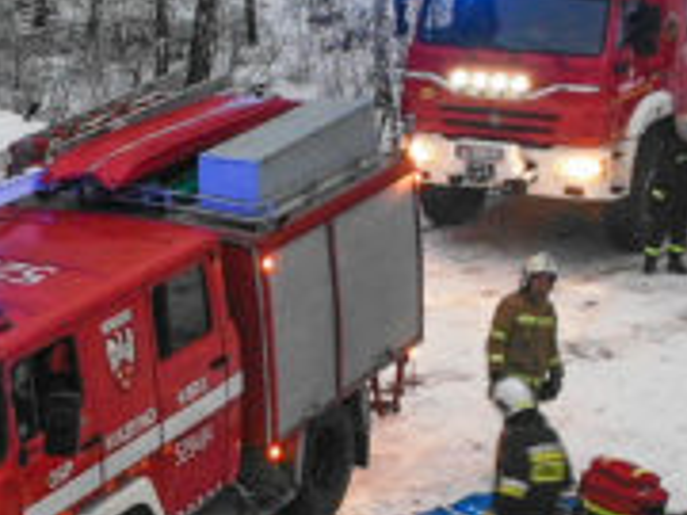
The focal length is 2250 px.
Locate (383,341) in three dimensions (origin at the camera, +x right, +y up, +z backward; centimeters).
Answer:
(25, -54, -1439)

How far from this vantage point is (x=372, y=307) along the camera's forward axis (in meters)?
14.2

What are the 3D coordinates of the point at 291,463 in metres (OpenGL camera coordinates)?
(-0.31, -1.24, -13.49)

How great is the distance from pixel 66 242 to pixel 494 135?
844cm

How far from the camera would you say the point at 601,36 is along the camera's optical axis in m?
19.9

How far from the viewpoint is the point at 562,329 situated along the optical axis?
1852 cm

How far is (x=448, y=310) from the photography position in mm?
19038

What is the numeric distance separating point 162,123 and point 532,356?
289 cm

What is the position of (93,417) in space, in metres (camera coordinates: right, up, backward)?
(-1.25, -0.80, -11.20)

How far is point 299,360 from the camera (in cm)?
1325

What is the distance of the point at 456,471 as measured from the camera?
15300 mm

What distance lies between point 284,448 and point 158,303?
1785 millimetres

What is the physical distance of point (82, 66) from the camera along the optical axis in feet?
97.5

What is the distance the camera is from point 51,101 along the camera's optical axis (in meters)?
27.6

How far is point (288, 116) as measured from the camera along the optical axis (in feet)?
45.6
